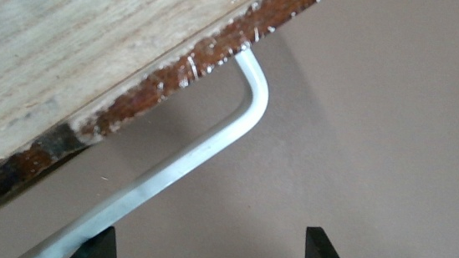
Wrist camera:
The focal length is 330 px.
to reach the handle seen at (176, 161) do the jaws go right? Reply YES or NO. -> NO.
